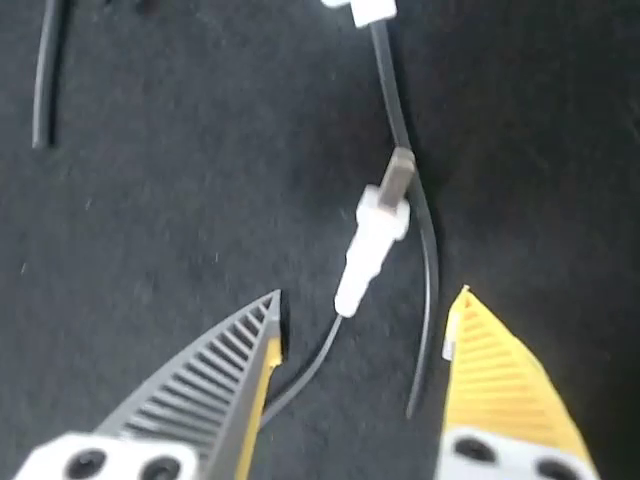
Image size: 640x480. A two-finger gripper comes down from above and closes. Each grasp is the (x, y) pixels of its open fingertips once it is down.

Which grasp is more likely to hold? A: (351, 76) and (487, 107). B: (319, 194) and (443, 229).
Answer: B

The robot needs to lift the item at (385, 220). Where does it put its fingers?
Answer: [[317, 223], [432, 248]]

